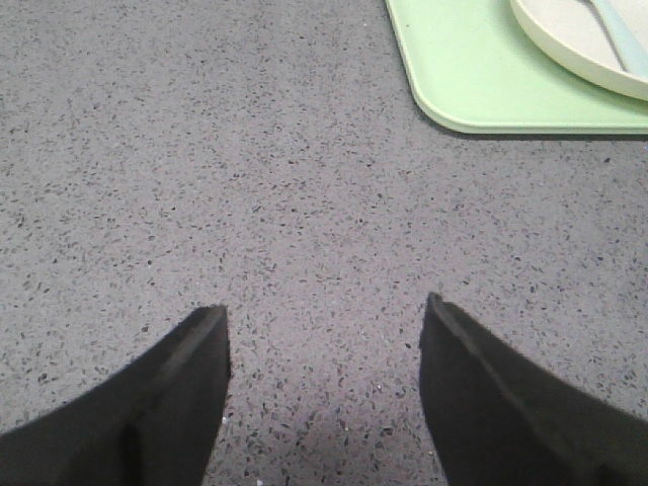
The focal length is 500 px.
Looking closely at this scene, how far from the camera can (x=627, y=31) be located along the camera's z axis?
1.302ft

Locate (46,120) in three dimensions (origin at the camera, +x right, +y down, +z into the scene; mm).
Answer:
(-154, -55, 277)

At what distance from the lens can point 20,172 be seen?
10.01 inches

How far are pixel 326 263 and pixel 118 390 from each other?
163 mm

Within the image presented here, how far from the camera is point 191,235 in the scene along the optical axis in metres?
0.242

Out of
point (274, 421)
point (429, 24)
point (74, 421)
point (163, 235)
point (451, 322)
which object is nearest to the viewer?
point (74, 421)

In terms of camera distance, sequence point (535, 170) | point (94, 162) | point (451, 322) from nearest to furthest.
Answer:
1. point (451, 322)
2. point (94, 162)
3. point (535, 170)

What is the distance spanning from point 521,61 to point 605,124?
3.10 inches

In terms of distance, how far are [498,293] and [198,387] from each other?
18.1 centimetres

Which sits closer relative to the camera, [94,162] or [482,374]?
[482,374]

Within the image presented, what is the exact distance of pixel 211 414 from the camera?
107 millimetres

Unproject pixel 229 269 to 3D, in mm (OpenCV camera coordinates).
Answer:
(-45, 23, 233)

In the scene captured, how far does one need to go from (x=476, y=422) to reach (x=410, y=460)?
0.387 ft

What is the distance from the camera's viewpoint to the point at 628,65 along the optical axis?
1.207 feet

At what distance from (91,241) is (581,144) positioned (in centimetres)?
28.8

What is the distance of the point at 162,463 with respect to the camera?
82 mm

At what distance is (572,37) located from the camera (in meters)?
0.382

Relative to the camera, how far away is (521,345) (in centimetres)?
22.7

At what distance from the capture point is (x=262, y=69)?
0.324 meters

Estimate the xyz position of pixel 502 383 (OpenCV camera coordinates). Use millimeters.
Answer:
(29, 26, 81)

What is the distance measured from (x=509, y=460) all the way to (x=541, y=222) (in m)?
0.216

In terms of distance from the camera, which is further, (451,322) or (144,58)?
(144,58)

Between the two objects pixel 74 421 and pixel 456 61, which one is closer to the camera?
pixel 74 421
